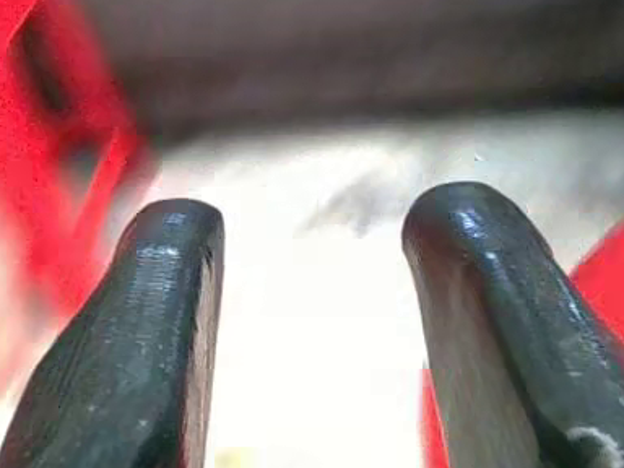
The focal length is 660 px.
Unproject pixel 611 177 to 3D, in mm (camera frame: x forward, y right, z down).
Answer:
(921, 409, -78)

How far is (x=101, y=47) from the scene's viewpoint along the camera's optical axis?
902mm

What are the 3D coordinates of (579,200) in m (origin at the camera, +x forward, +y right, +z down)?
(0.959, 0.379, -0.049)

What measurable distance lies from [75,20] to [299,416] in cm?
59.8

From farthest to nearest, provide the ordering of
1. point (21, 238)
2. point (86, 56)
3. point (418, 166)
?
point (418, 166) → point (86, 56) → point (21, 238)

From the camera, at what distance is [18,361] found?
781mm

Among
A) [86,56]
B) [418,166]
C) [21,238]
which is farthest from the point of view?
[418,166]

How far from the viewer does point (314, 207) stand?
998mm

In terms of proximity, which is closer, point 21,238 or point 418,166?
point 21,238

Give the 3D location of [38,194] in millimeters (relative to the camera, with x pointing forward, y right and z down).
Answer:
(745, -320, -46)

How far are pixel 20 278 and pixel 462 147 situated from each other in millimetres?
697

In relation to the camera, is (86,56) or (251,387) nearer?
(251,387)

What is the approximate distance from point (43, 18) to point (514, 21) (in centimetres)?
64.4

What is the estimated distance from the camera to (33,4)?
76.7 cm

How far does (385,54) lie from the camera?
0.964 meters

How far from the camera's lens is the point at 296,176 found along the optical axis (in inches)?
41.54

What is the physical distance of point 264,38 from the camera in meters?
0.913

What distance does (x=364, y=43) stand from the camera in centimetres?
93.9

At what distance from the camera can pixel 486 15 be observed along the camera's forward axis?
91.0 cm

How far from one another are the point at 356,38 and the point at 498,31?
0.666 feet

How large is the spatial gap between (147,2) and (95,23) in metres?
0.082

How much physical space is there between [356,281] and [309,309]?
76 mm
